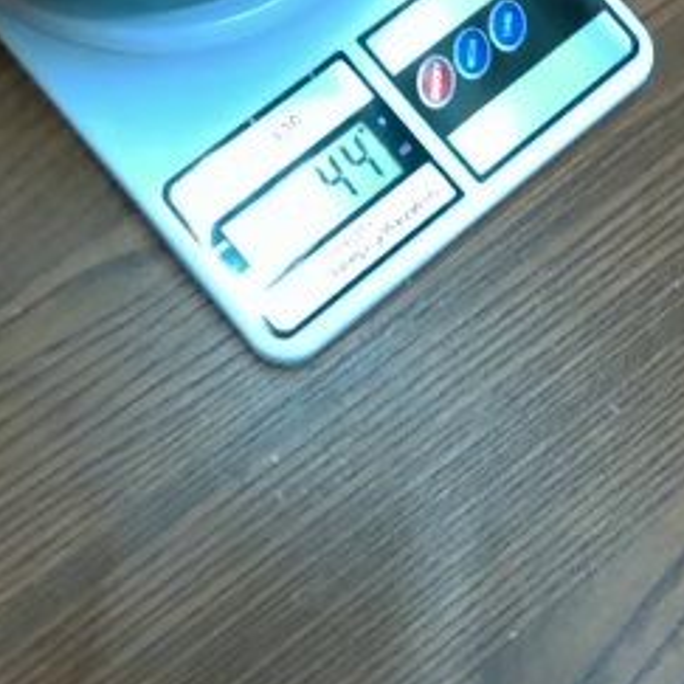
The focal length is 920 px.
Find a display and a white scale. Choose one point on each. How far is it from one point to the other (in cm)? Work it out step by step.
Display: pixel (339, 178), depth ~ 25.9 cm
White scale: pixel (319, 116), depth ~ 26.2 cm
Difference in the image plane ~ 1.9 cm
Depth difference = 26.2 - 25.9 = 0.3 cm
Straight-line distance = sqrt(difference in the image plane**2 + depth difference**2) = sqrt(1.9**2 + 0.3**2) = 1.9 cm
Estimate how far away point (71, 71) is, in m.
0.265
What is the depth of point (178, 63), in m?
0.264
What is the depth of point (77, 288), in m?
0.270
